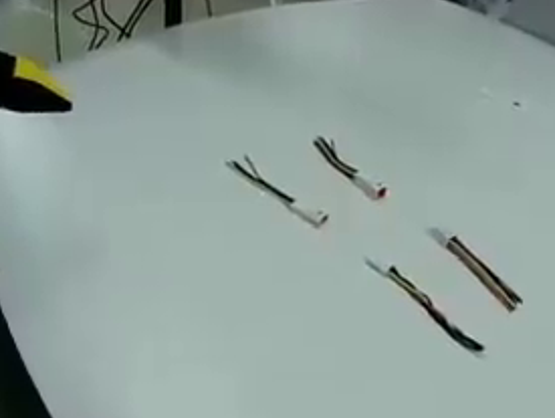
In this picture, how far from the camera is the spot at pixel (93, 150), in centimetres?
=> ~36.3cm.
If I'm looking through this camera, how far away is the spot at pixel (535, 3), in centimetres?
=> ~96.1cm.
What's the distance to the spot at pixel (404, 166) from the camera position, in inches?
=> ~14.1in.
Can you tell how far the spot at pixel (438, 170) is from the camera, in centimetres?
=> ~35.7cm.
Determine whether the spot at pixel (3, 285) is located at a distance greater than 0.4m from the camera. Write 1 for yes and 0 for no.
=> 0
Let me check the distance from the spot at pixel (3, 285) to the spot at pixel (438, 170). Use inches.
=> ~14.0in.
